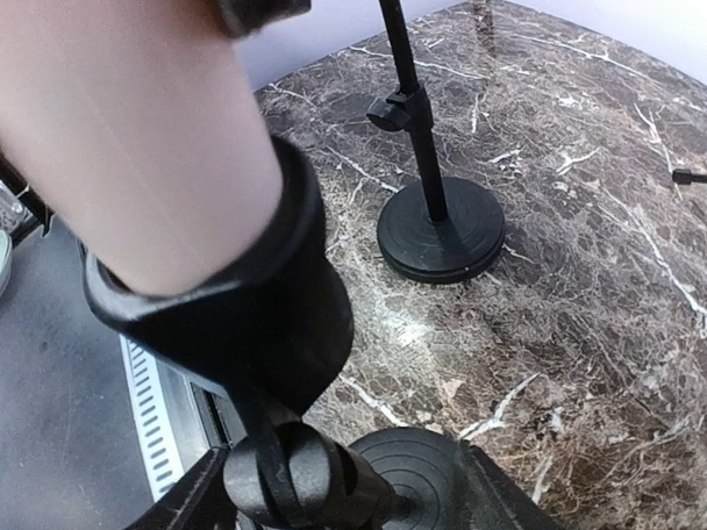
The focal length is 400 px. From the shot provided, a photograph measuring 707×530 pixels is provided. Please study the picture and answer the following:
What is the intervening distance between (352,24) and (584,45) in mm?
421

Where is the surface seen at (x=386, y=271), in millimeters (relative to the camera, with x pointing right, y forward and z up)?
(28, 341, -5)

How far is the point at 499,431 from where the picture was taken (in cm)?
24.0

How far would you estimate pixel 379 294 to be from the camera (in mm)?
330

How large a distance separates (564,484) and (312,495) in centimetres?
22.4

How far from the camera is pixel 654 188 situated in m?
0.316

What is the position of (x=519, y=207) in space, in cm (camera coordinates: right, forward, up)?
(15.4, 34.6, 5.3)

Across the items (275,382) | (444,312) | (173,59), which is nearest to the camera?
(173,59)

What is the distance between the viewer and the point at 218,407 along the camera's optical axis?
0.995ft

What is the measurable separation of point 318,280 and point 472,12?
79.9 cm

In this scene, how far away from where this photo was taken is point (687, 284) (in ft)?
0.833

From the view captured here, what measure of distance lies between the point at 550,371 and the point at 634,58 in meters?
0.527

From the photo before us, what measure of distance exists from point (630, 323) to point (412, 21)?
0.669 meters

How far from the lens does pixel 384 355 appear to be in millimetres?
296

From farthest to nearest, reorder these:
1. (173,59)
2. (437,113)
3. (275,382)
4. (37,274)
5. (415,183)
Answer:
(37,274) > (437,113) > (415,183) > (275,382) > (173,59)

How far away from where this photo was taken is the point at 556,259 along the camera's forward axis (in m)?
0.305

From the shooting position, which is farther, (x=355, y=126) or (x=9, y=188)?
(x=9, y=188)

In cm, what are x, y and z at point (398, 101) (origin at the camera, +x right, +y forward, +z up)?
(2.8, 23.3, 10.2)

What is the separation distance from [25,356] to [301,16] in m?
0.703

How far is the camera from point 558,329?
0.888 ft

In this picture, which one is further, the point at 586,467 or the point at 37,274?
the point at 37,274

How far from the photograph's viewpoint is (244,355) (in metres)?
0.062

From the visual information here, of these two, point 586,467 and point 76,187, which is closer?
point 76,187
